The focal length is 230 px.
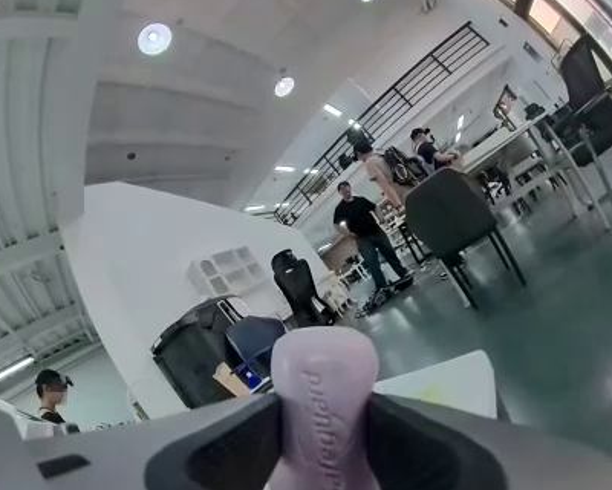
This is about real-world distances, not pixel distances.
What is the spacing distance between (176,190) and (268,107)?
11.484 feet

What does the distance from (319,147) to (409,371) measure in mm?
7632

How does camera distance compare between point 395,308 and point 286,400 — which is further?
point 395,308

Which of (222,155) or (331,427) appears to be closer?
(331,427)

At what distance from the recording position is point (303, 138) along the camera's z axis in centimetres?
696.0

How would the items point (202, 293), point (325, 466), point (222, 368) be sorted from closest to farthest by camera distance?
point (325, 466) → point (222, 368) → point (202, 293)

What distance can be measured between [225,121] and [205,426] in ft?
22.872

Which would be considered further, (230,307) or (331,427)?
(230,307)

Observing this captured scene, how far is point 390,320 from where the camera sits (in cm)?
193.8

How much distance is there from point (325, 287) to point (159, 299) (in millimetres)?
2431

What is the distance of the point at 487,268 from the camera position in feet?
4.796

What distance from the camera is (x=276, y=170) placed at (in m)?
7.670

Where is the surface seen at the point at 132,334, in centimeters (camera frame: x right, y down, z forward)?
(-123.0, 58.2, 134.1)

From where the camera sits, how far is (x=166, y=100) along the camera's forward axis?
4320 mm

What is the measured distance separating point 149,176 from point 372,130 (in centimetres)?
582.7

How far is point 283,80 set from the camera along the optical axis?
4.445 metres

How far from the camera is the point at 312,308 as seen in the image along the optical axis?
1.904m

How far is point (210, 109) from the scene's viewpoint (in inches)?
206.21

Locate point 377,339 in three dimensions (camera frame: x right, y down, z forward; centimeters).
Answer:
(59.2, 77.7, 175.8)

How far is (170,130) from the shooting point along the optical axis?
4986mm

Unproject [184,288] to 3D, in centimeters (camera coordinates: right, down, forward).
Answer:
(-139.3, 46.5, 245.6)

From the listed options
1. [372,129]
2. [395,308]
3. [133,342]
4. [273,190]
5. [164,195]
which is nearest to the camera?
[133,342]

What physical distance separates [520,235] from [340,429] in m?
2.294
